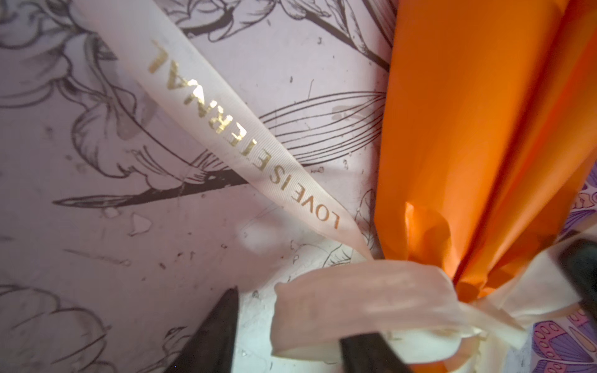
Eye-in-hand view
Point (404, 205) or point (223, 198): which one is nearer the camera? Of point (404, 205) and point (223, 198), the lower depth value goes to point (223, 198).
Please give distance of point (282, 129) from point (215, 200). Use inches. From point (282, 129) to point (215, 200) it is 1.8 in.
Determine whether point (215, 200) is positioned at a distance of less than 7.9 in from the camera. Yes.
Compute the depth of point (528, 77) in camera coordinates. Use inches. The estimated depth of point (528, 77) from the camera is 3.7 in.
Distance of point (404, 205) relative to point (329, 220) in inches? Going straight from point (329, 220) to point (404, 205) covers 1.7 in.
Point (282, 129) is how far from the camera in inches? By my estimate, point (282, 129) is 4.3 in from the camera.
